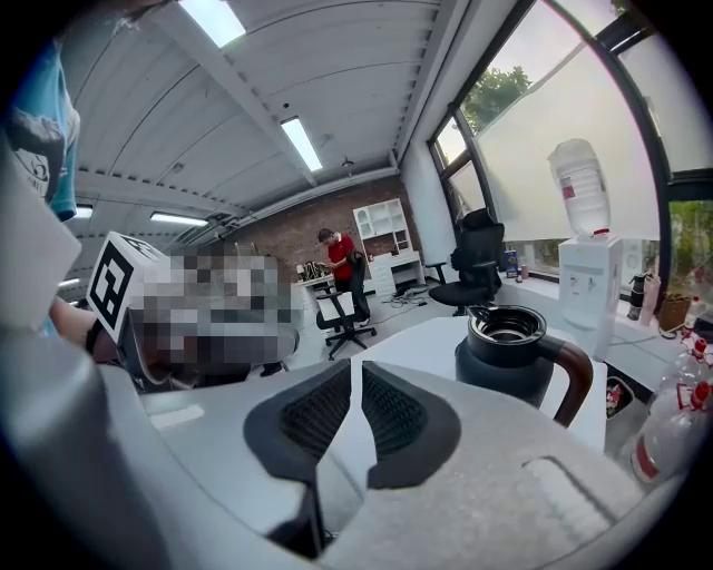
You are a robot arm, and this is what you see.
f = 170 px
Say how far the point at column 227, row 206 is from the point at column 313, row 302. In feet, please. 9.2 feet
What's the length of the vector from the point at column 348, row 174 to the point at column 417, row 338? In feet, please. 12.7 feet
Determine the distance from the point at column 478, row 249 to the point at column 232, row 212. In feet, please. 14.4 feet
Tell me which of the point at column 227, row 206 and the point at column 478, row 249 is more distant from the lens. the point at column 227, row 206
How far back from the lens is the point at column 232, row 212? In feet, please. 10.1 feet
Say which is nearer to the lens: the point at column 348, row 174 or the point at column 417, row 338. the point at column 417, row 338
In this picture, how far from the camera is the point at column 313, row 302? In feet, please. 11.7 feet
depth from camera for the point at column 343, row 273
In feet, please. 7.2 feet
